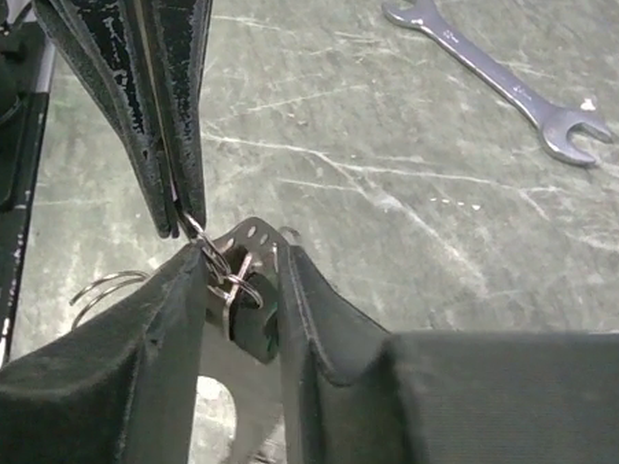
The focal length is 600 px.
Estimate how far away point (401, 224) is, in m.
0.417
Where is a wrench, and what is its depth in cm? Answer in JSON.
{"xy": [556, 118], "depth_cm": 45.1}
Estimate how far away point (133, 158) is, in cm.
13.6
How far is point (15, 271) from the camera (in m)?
0.416
